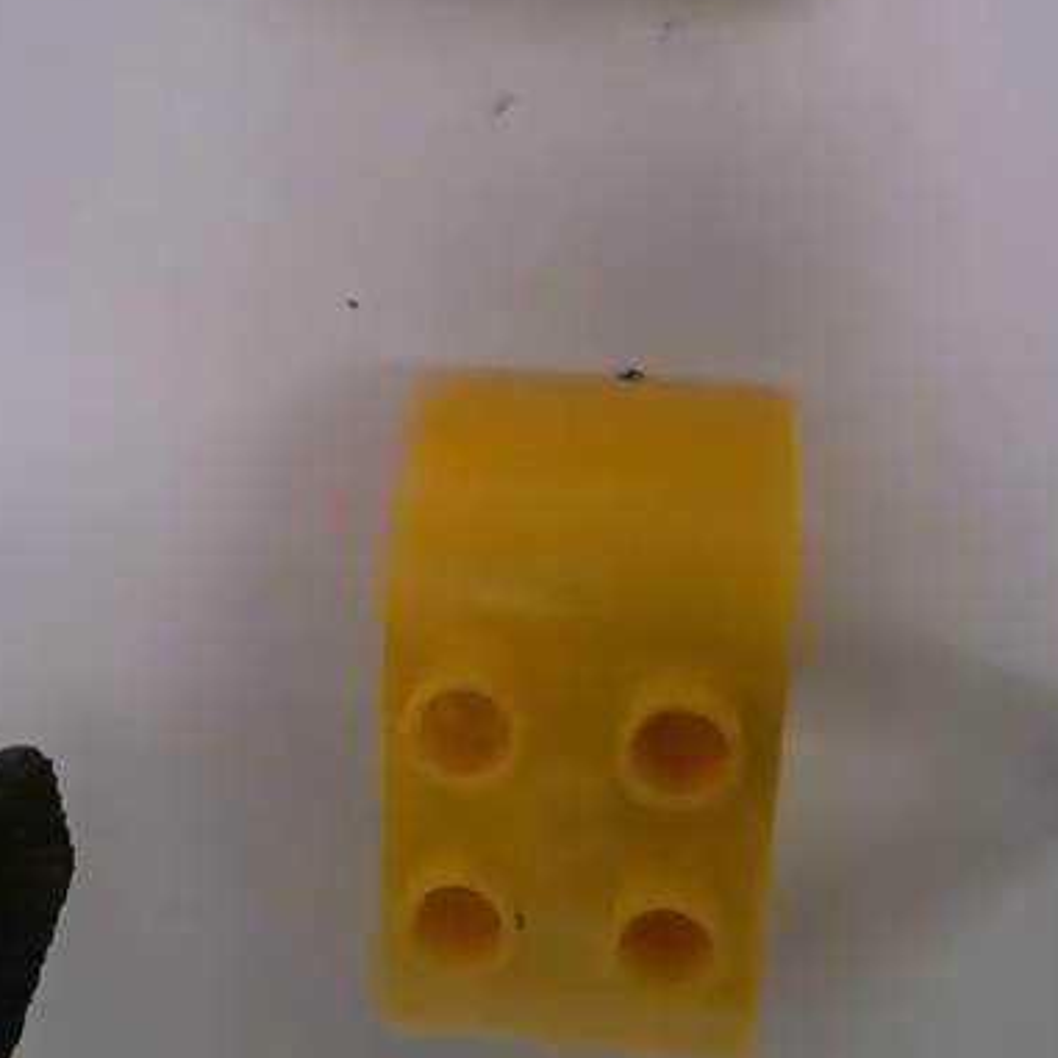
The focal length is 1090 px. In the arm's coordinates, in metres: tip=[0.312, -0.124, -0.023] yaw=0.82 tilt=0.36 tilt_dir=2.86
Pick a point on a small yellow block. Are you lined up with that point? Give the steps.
Small yellow block: pixel (590, 651)
Going straight down, the gripper lands at: (587, 803)
Offset right in the image ≈ 0.002 m
Offset up in the image ≈ 0.018 m
Image right, in the arm's axes = (cos(yaw), sin(yaw)) = (cos(0.82), sin(0.82)) = (0.682, 0.731)
Image up, in the arm's axes = (-sin(yaw), cos(yaw)) = (-0.731, 0.682)
Move = offset right × image right + offset up × image up = 0.002 × (0.682, 0.731) + 0.018 × (-0.731, 0.682) = (-0.012, 0.014) m
Goal = tip + move = (0.312, -0.124) + (-0.012, 0.014) = (0.300, -0.110) m
Length of the move = √((-0.012)² + 0.014²) = 0.018 m
Lined up (within 0.02 m)? 0.018 < 0.02, so yes
